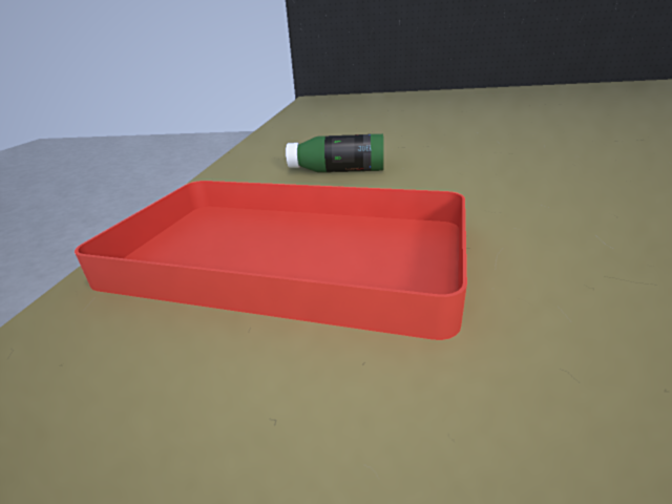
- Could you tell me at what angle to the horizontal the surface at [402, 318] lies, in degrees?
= 90
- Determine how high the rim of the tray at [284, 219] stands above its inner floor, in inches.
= 1.1
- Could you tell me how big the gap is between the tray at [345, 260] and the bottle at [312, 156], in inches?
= 4.1
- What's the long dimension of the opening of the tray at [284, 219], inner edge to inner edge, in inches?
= 10.2
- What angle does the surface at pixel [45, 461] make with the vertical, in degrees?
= 90
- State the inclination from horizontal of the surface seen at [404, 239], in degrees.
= 0
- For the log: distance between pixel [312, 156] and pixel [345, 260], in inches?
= 8.3
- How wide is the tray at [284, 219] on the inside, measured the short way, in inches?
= 5.8
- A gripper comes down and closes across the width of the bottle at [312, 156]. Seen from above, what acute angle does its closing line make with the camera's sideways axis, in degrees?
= 84
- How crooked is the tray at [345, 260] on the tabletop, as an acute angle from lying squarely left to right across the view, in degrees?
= 16
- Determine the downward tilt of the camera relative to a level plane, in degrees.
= 30
